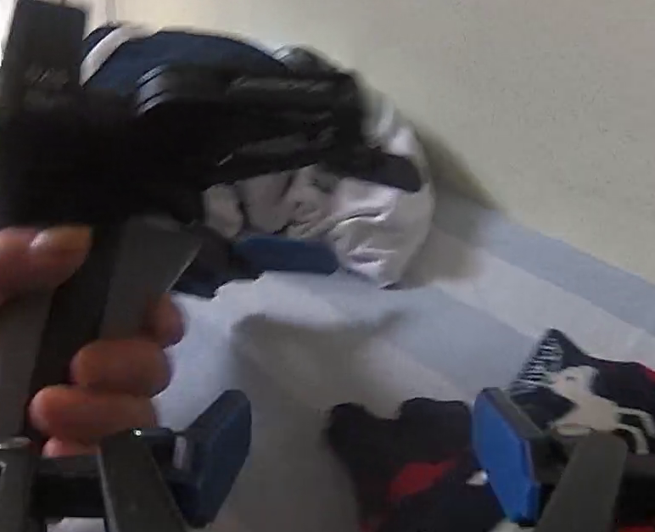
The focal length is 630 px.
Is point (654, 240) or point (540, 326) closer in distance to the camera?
point (540, 326)

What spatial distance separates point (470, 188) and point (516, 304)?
0.242 metres

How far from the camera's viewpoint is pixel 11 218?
0.196 m

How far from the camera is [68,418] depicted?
6.86 inches

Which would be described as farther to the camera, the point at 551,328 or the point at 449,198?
the point at 449,198

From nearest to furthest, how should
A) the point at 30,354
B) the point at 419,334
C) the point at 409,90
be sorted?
the point at 30,354
the point at 419,334
the point at 409,90

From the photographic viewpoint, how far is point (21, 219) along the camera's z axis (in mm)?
196

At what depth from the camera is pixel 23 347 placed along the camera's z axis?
18.2cm

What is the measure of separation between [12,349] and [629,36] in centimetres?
40.8

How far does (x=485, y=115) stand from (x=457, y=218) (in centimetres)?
13.8

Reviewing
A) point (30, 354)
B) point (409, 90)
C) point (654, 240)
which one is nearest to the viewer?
point (30, 354)

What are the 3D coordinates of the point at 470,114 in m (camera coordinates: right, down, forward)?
(0.119, -0.128, 0.517)

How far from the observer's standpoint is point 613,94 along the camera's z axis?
0.408m

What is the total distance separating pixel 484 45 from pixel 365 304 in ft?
0.921

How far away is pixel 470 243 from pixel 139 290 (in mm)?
230

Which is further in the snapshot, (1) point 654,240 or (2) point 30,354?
(1) point 654,240

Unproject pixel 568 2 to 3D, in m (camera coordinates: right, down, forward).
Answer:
(0.172, -0.192, 0.411)

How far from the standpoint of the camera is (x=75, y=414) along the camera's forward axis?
176 mm

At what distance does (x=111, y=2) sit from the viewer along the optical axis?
0.827m

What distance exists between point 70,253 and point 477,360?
173 mm

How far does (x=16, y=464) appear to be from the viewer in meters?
0.082

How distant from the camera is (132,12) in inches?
35.79

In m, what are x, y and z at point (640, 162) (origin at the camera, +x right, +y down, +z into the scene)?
(0.220, -0.074, 0.408)
